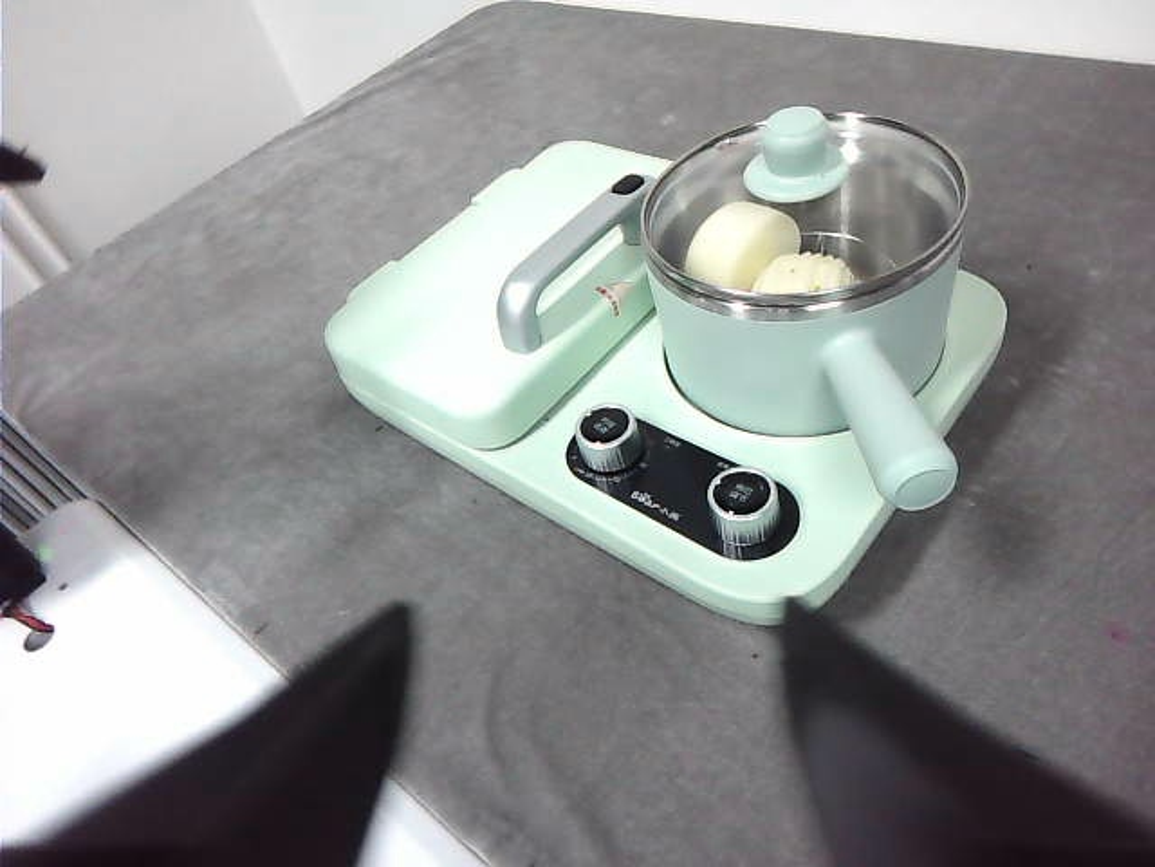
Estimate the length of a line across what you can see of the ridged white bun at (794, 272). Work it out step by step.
Physical size: about 4.4 cm
Endpoints: (762, 272), (850, 272)
Size in pixels = 850 - 762 = 88 px
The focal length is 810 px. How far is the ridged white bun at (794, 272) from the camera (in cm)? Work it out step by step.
Distance = focal length * physical size / size in pixels = 810 * 4.4 / 88 = 40.5 cm
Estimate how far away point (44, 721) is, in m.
0.459
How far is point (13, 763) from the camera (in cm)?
44.5
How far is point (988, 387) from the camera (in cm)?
48.7
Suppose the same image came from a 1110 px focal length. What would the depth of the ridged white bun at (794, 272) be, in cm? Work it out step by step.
Distance = focal length * physical size / size in pixels = 1110 * 4.4 / 88 = 55.5 cm
